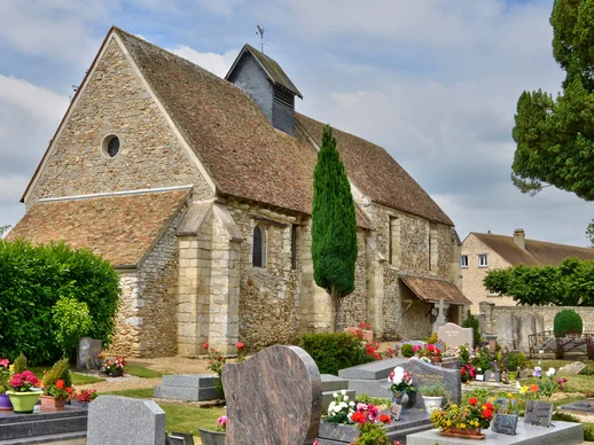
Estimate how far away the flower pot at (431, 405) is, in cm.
1110.9
